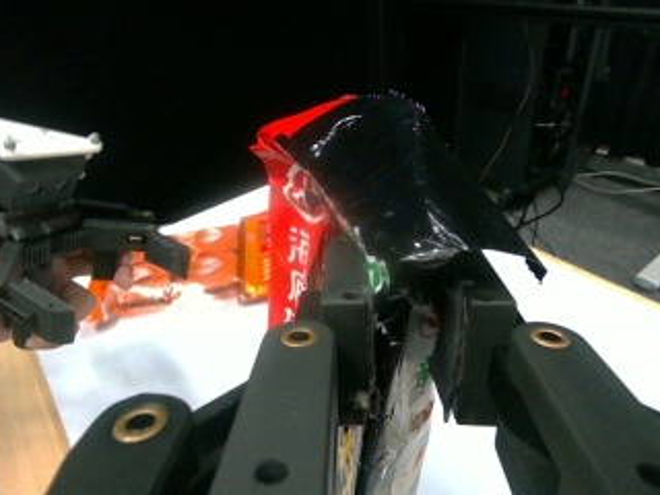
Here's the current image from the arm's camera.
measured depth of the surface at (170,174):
1.29 m.
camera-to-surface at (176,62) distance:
1.20 m.
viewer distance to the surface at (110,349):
0.47 m.
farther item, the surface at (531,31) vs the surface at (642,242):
The surface at (642,242).
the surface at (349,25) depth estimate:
1.52 m.
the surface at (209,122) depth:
1.32 m.
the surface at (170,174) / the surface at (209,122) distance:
0.19 m.
